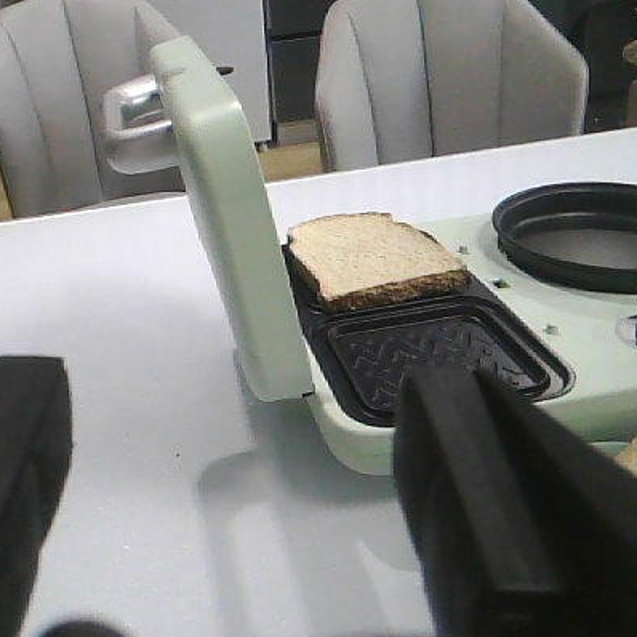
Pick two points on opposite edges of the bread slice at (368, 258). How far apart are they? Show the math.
Actual size: about 10.8 cm
Edge pixels: (298, 270), (440, 246)
Apparent size = sqrt((440 - 298)^2 + (270 - 246)^2) = 144 px
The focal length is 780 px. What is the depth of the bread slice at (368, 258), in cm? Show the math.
Distance = focal length * actual size / apparent size = 780 * 10.8 / 144 = 58.5 cm
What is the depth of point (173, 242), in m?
0.822
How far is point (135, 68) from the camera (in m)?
1.751
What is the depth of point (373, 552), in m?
0.422
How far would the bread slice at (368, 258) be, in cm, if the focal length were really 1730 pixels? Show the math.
Distance = focal length * actual size / apparent size = 1730 * 10.8 / 144 = 129.8 cm
